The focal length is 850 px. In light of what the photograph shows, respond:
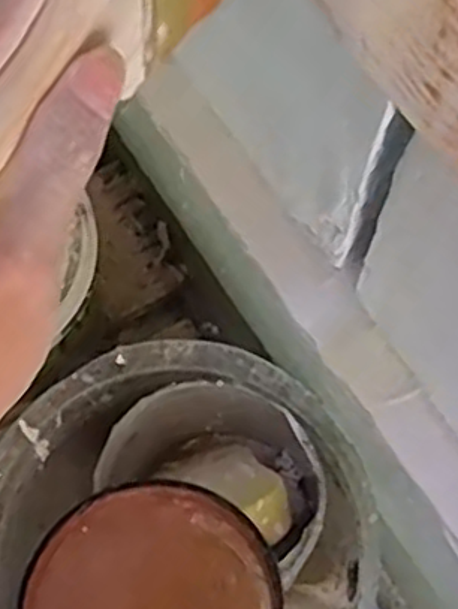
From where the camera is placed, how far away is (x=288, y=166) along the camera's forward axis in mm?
471

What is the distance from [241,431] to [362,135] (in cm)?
30.2

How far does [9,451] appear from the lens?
1.662 feet

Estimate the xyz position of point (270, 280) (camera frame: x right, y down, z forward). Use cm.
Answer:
(2.3, -1.3, 48.9)

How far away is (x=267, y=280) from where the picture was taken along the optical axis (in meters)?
0.491

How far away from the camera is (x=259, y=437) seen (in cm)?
63.5

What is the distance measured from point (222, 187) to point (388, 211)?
0.436 ft

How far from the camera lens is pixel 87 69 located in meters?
0.226

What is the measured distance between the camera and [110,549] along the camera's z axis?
1.645 feet

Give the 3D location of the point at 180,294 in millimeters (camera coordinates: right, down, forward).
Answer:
(-44, -9, 763)

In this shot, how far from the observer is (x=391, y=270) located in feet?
1.376

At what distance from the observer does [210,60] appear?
0.513m

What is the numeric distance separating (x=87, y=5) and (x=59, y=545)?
1.201 feet

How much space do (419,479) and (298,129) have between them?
0.623 ft

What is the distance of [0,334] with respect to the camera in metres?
0.229

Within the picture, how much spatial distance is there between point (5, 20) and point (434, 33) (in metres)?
0.117

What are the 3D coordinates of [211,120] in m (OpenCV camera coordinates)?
(-0.011, -0.108, 0.513)
